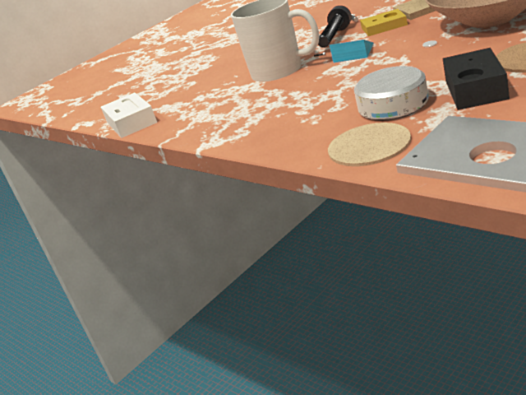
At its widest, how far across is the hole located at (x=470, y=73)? around 1.1 in
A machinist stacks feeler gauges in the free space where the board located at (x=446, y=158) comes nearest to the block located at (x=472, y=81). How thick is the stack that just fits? around 1.2 in
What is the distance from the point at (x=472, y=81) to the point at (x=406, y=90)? around 2.8 in
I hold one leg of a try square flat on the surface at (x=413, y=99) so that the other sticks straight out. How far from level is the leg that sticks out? around 0°
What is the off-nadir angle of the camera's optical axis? around 61°
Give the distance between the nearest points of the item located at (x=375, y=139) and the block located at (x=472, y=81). around 2.6 in
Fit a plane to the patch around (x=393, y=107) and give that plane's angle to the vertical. around 0°
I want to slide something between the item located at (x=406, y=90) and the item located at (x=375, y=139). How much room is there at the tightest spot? around 0.3 in
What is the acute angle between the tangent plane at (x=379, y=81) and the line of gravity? around 90°
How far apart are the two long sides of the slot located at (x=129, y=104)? around 0.5 in
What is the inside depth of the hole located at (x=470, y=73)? around 0.3 in
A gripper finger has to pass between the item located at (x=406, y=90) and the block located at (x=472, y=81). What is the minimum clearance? around 1.0 in
